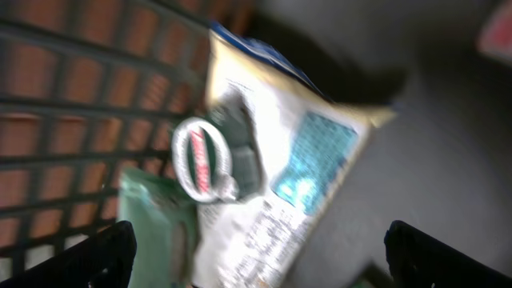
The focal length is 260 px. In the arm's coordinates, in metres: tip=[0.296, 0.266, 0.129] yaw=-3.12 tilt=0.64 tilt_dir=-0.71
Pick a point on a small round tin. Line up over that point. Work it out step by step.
Small round tin: pixel (202, 158)
Spot straight below the gripper: (314, 195)
Error right in the image: about -0.077 m
Error up in the image: about 0.020 m
Image right, in the arm's axes = (cos(yaw), sin(yaw)) = (cos(-3.12), sin(-3.12)) = (-1.000, -0.022)
Image up, in the arm's axes = (-sin(yaw), cos(yaw)) = (0.022, -1.000)
Move = error right * image right + error up * image up = -0.077 * (-1.000, -0.022) + 0.020 * (0.022, -1.000) = (0.077, -0.018) m
Target = tip + move = (0.296, 0.266) + (0.077, -0.018) = (0.373, 0.248) m
Length of the move = sqrt(0.077^2 + (-0.018)^2) = 0.079 m
Lined up before moving (within 0.02 m)? 0.079 >= 0.02, so no
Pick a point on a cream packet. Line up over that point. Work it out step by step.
Cream packet: pixel (308, 161)
Spot straight below the gripper: (314, 195)
Error right in the image: about -0.004 m
Error up in the image: about 0.021 m
Image right, in the arm's axes = (cos(yaw), sin(yaw)) = (cos(-3.12), sin(-3.12)) = (-1.000, -0.022)
Image up, in the arm's axes = (-sin(yaw), cos(yaw)) = (0.022, -1.000)
Move = error right * image right + error up * image up = -0.004 * (-1.000, -0.022) + 0.021 * (0.022, -1.000) = (0.004, -0.021) m
Target = tip + move = (0.296, 0.266) + (0.004, -0.021) = (0.300, 0.245) m
Length of the move = sqrt(0.004^2 + (-0.021)^2) = 0.021 m
Lined up before moving (within 0.02 m)? 0.021 >= 0.02, so no
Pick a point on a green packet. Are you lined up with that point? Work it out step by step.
Green packet: pixel (156, 220)
Spot straight below the gripper: (314, 195)
Error right in the image: about -0.112 m
Error up in the image: about -0.028 m
Image right, in the arm's axes = (cos(yaw), sin(yaw)) = (cos(-3.12), sin(-3.12)) = (-1.000, -0.022)
Image up, in the arm's axes = (-sin(yaw), cos(yaw)) = (0.022, -1.000)
Move = error right * image right + error up * image up = -0.112 * (-1.000, -0.022) + (-0.028) * (0.022, -1.000) = (0.111, 0.030) m
Target = tip + move = (0.296, 0.266) + (0.111, 0.030) = (0.407, 0.296) m
Length of the move = sqrt(0.111^2 + 0.030^2) = 0.115 m
Lined up (within 0.02 m)? 0.115 >= 0.02, so no
